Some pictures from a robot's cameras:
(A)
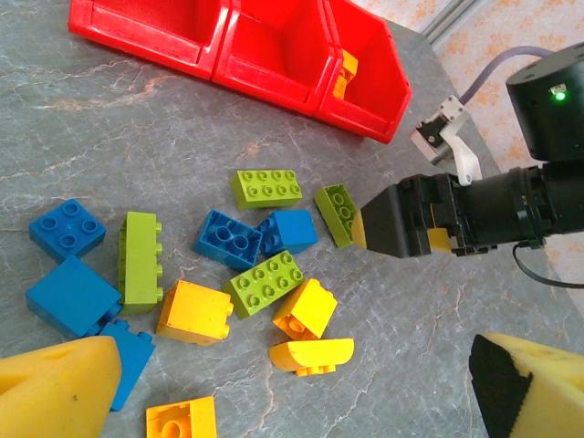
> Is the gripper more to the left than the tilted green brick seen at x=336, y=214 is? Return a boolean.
True
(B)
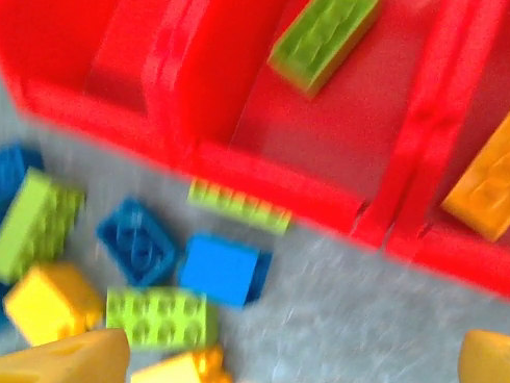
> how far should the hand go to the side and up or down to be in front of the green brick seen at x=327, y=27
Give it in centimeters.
It needs 1.8 centimetres right and 5.8 centimetres up.
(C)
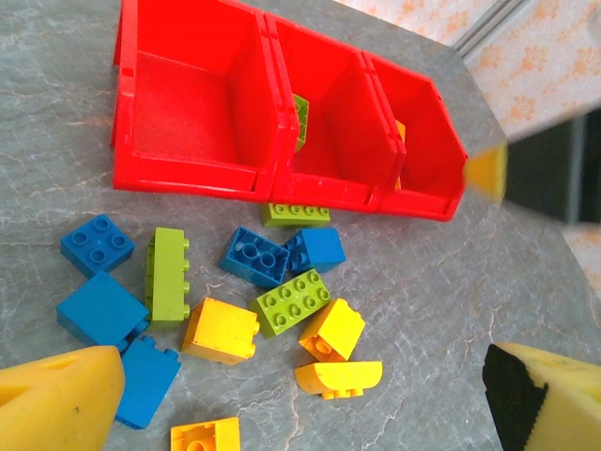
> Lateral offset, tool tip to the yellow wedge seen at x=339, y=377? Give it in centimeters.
2.9 centimetres right, approximately.
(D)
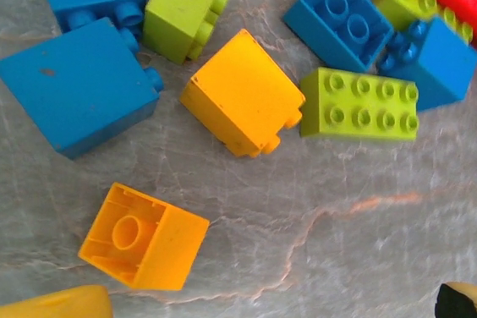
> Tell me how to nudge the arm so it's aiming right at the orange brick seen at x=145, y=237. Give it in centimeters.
Move 4.6 centimetres left and 0.0 centimetres up to align with the orange brick seen at x=145, y=237.
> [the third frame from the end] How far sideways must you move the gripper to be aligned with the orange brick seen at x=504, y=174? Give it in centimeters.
That's 10.4 centimetres right.
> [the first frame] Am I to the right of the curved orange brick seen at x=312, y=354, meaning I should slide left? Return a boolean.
False
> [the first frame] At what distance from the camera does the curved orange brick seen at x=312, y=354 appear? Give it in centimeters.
Looks like 26.9 centimetres.
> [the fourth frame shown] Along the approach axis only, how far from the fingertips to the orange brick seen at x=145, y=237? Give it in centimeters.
3.0 centimetres.
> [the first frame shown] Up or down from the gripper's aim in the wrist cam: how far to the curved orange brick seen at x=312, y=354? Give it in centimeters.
Nudge it 13.6 centimetres down.
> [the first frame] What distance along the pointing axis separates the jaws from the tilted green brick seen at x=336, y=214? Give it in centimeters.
The tilted green brick seen at x=336, y=214: 26.1 centimetres.
